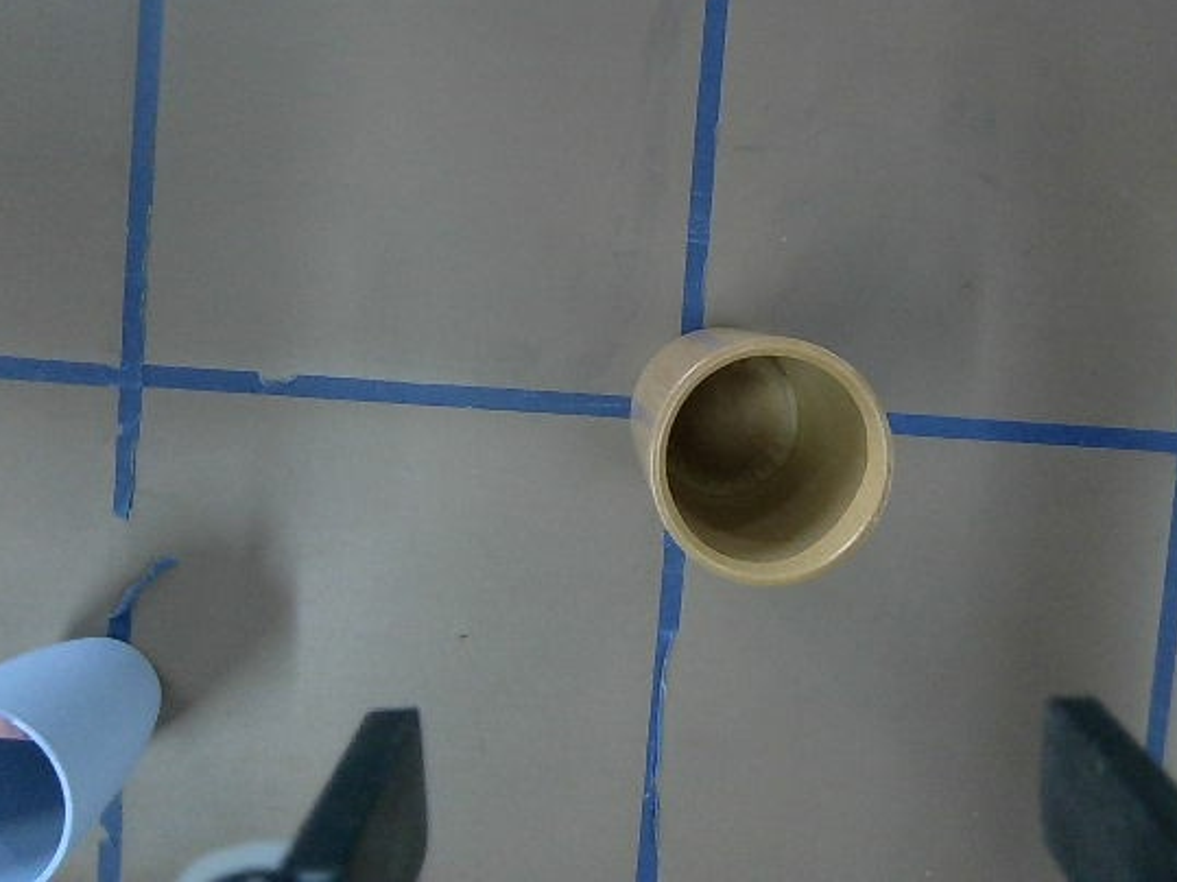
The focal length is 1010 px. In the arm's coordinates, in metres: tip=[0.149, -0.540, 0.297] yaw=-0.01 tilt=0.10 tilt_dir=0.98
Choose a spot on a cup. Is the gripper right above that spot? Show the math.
Cup: pixel (761, 435)
Going straight down, the gripper lands at: (661, 530)
Error right in the image ≈ 0.051 m
Error up in the image ≈ 0.021 m
Image right, in the arm's axes = (cos(yaw), sin(yaw)) = (cos(-0.01), sin(-0.01)) = (1.000, -0.010)
Image up, in the arm's axes = (-sin(yaw), cos(yaw)) = (0.010, 1.000)
Move = error right × image right + error up × image up = 0.051 × (1.000, -0.010) + 0.021 × (0.010, 1.000) = (0.051, 0.020) m
New position = tip + move = (0.149, -0.540) + (0.051, 0.020) = (0.200, -0.520) m
Length of the move = √(0.051² + 0.020²) = 0.055 m
Lined up (within 0.02 m)? 0.055 ≥ 0.02, so no
